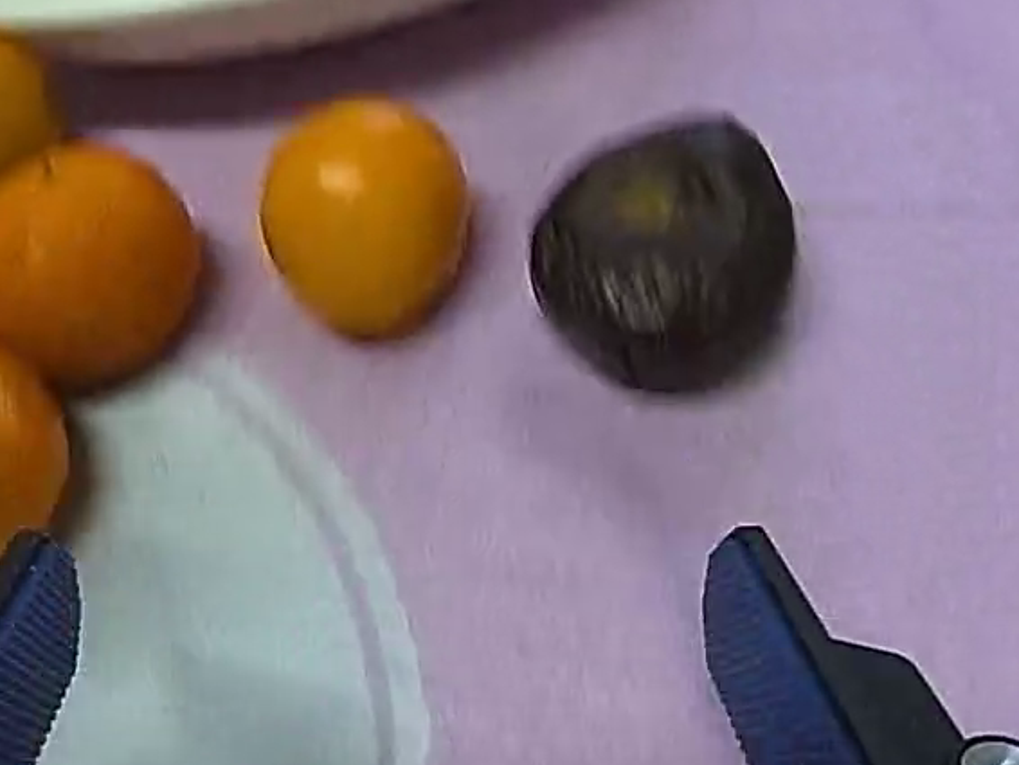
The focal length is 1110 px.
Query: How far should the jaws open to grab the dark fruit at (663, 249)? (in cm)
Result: ~4 cm
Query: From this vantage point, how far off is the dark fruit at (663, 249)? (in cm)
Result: ~17 cm
